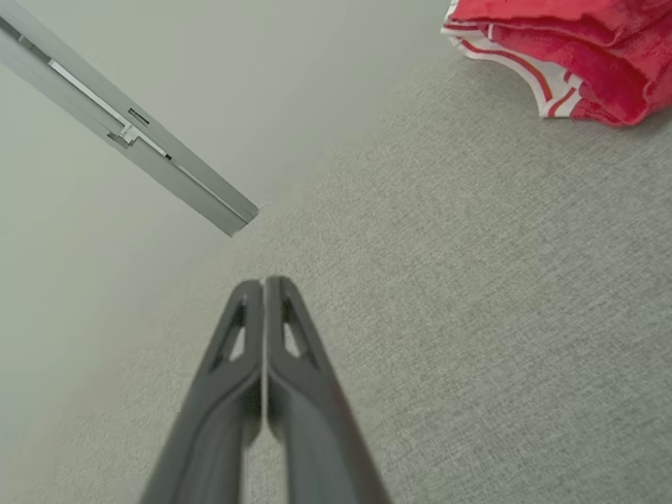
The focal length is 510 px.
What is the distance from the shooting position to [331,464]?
0.211 ft

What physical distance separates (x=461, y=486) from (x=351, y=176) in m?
0.249

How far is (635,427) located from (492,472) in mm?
48

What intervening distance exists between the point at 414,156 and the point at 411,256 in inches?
3.59

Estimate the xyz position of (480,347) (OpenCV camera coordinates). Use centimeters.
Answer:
(5.9, 4.0, 22.7)

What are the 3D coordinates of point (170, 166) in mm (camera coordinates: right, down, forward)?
(-262, -136, 784)

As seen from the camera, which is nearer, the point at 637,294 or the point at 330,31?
the point at 637,294

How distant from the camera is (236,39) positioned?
704 millimetres

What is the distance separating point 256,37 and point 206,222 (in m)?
0.307

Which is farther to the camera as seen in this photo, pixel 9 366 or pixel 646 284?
pixel 9 366

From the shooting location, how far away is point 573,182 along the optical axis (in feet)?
0.813

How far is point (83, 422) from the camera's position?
18.34 inches

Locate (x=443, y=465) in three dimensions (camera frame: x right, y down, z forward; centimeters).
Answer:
(4.1, 8.3, 20.7)

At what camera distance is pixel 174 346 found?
424 mm

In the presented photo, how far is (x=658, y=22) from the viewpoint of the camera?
224mm

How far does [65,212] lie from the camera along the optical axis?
789 millimetres

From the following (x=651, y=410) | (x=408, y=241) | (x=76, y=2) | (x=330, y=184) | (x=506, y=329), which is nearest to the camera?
(x=651, y=410)

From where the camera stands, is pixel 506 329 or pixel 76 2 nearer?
pixel 506 329

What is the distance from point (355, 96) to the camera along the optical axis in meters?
0.780

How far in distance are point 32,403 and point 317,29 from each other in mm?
928

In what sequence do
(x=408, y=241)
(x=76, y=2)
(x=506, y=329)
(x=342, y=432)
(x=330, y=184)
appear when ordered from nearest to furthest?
1. (x=342, y=432)
2. (x=506, y=329)
3. (x=408, y=241)
4. (x=330, y=184)
5. (x=76, y=2)

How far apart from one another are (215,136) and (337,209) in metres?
0.464

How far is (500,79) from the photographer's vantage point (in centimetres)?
33.9
